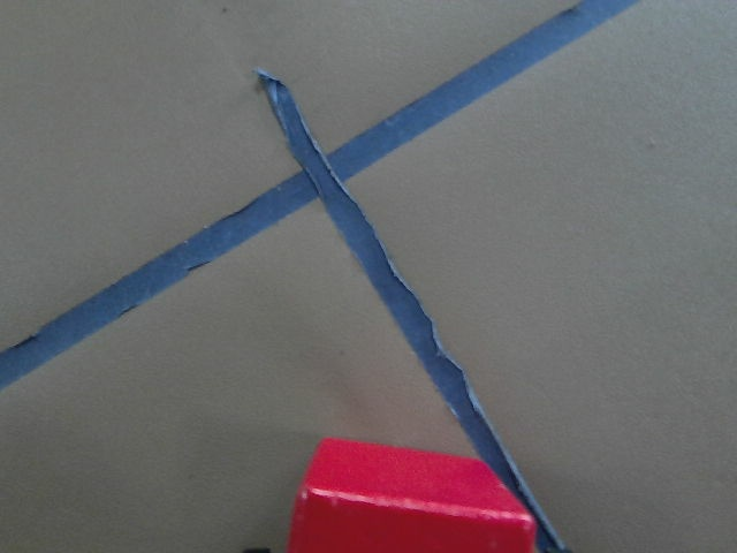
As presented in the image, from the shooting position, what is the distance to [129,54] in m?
0.153

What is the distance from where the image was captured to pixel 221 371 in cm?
14.2

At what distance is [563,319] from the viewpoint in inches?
5.67

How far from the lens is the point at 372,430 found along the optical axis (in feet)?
0.450

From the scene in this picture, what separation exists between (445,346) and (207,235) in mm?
71

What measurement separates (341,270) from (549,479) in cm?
7.7

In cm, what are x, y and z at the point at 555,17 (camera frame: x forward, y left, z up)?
(15.5, -5.4, 7.6)

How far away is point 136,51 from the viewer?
0.501 ft

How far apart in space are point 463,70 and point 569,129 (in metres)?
0.034

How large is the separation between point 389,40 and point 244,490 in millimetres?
129

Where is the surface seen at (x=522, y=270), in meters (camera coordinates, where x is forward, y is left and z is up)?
(0.146, -0.042, 0.003)

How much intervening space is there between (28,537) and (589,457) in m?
0.148

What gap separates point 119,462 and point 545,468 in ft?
0.364

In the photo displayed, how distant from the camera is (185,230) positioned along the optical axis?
0.147 meters

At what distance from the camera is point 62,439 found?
0.142 meters

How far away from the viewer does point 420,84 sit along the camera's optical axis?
0.500ft

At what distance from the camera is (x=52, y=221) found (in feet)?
0.488

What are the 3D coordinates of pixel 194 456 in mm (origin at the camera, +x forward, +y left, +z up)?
(140, 46, -46)
